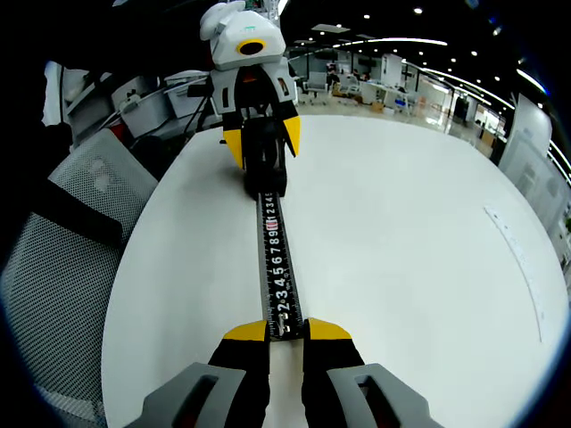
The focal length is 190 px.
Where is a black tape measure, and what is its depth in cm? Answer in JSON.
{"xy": [277, 271], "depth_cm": 14.5}
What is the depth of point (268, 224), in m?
0.182
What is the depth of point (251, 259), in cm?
16.6
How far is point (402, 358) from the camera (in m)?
0.099
